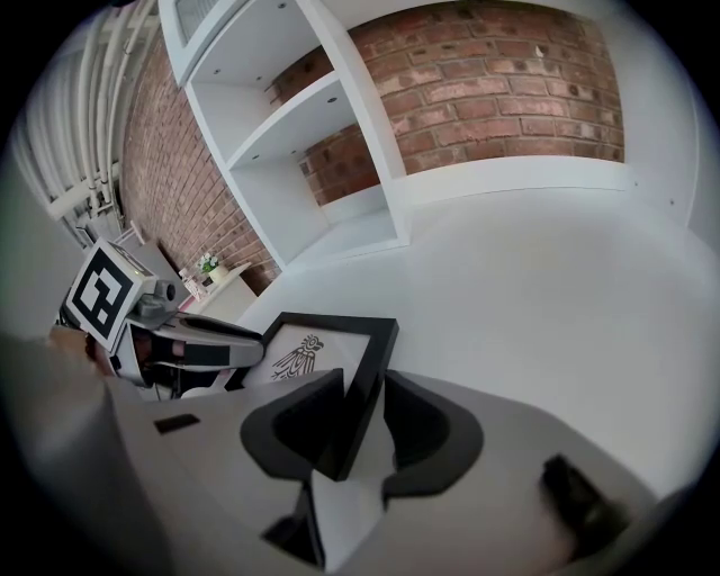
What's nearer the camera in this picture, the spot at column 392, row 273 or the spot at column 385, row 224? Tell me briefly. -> Pretty sure it's the spot at column 392, row 273.
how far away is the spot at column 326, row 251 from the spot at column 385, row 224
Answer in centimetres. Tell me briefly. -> About 12.7 cm, straight-line.
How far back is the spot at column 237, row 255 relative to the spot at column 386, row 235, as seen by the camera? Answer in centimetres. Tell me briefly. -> Looks like 62.4 cm.
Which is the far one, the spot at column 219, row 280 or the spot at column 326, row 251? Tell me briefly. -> The spot at column 219, row 280 is deeper.
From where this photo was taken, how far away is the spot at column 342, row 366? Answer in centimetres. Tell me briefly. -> I'd say 12.6 cm.
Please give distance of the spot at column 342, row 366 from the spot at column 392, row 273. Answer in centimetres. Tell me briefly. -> Looks like 12.5 cm.
